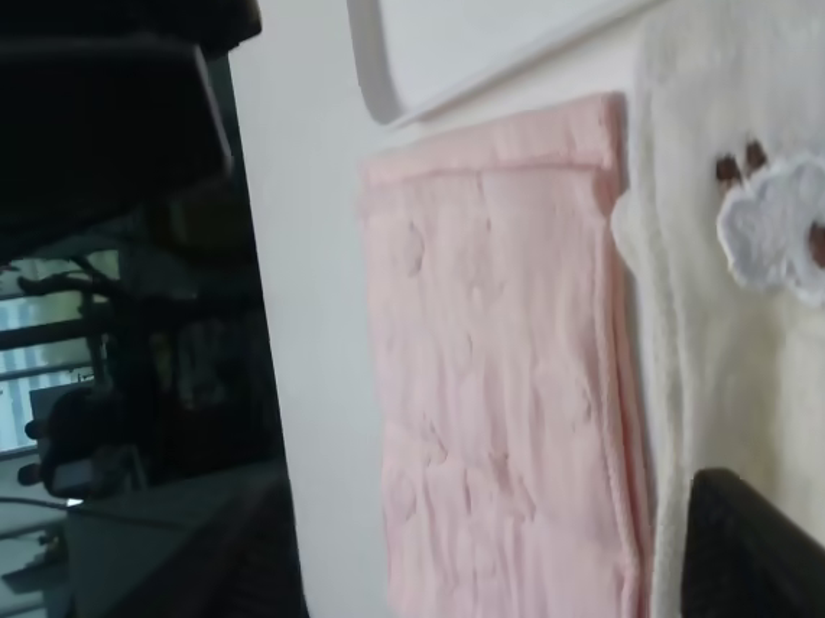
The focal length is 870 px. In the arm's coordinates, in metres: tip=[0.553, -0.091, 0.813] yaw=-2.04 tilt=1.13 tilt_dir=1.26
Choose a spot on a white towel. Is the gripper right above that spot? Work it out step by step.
White towel: at (769, 393)
Going straight down, the gripper lands at: (801, 392)
Gap right in the image ~ -0.005 m
Gap up in the image ~ -0.004 m
Image right, in the arm's axes = (cos(yaw), sin(yaw)) = (cos(-2.04), sin(-2.04)) = (-0.452, -0.892)
Image up, in the arm's axes = (-sin(yaw), cos(yaw)) = (0.892, -0.452)
Move = gap right * image right + gap up * image up = -0.005 * (-0.452, -0.892) + (-0.004) * (0.892, -0.452) = (-0.001, 0.006) m
Goal = tip + move = (0.553, -0.091) + (-0.001, 0.006) = (0.552, -0.085) m
Length of the move = sqrt((-0.001)**2 + 0.006**2) = 0.006 m
Lined up (within 0.02 m)? 0.006 < 0.02, so yes
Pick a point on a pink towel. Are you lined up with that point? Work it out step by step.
Pink towel: at (515, 501)
Going straight down, the gripper lands at: (801, 392)
Gap right in the image ~ -0.127 m
Gap up in the image ~ -0.148 m
Image right, in the arm's axes = (cos(yaw), sin(yaw)) = (cos(-2.04), sin(-2.04)) = (-0.452, -0.892)
Image up, in the arm's axes = (-sin(yaw), cos(yaw)) = (0.892, -0.452)
Move = gap right * image right + gap up * image up = -0.127 * (-0.452, -0.892) + (-0.148) * (0.892, -0.452) = (-0.075, 0.180) m
Goal = tip + move = (0.553, -0.091) + (-0.075, 0.180) = (0.478, 0.089) m
Length of the move = sqrt((-0.075)**2 + 0.180**2) = 0.195 m
Lined up (within 0.02 m)? 0.195 >= 0.02, so no
